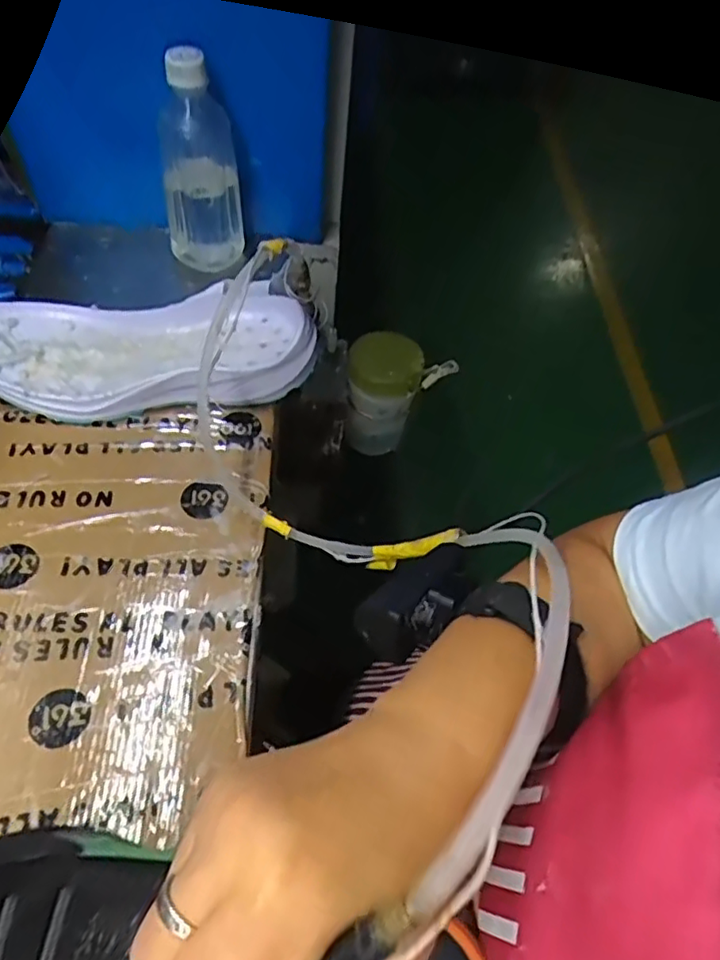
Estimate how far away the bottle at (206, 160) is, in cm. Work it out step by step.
Endpoints: (185, 45), (211, 273)
True size ≈ 20.0 cm
Size in the image = √((211 − 185)² + (273 − 45)²) = 229 px
Focal length ≈ 610 px
Depth = focal length × true size ÷ size in the image = 610 × 20.0 ÷ 229 = 53.3 cm
